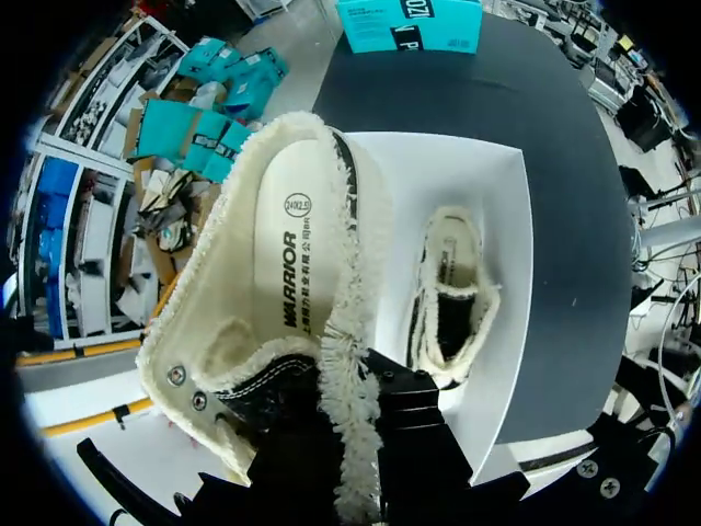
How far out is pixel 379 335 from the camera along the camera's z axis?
1.022ft

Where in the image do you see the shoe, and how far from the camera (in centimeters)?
[287, 247], 10.6 centimeters

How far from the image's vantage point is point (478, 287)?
0.725 ft

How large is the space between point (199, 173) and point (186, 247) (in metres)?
0.523

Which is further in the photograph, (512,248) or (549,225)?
(549,225)

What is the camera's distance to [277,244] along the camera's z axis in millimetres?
107

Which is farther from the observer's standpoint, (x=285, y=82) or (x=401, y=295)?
(x=285, y=82)

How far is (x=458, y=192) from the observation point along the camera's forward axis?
28.8 cm

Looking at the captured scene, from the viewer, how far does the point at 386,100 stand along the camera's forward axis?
334 mm

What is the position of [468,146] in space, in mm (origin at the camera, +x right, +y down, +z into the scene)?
(106, -117, 180)

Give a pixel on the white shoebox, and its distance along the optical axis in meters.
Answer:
(514, 247), 0.189 meters

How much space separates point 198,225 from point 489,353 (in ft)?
5.188

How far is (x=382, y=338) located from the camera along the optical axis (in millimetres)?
311

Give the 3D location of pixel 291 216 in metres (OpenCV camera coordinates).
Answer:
(-0.030, -0.025, 0.103)

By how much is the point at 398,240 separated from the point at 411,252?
0.024m

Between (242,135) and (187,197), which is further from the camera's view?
(187,197)

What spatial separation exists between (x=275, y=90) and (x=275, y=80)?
91 millimetres

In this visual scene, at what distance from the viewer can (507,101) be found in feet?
0.919

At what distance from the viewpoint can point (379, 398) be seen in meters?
0.071
